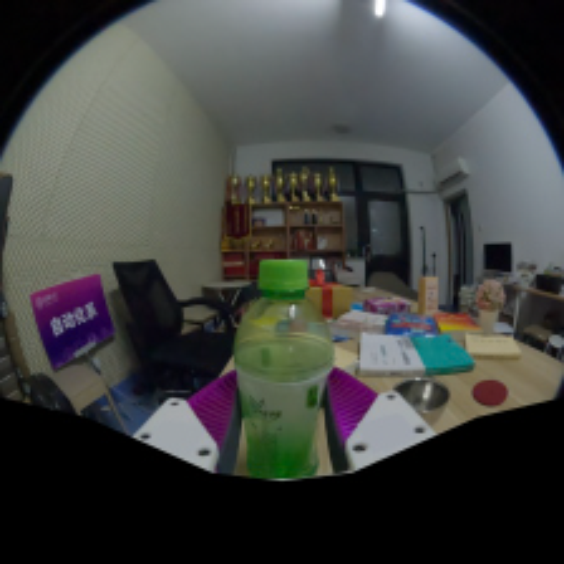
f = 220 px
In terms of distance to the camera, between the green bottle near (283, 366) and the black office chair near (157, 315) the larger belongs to the black office chair.
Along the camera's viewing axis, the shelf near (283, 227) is 3.2 metres out.
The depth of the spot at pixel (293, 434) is 0.1 metres.
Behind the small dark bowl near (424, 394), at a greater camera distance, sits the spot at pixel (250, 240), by 3.0 metres.
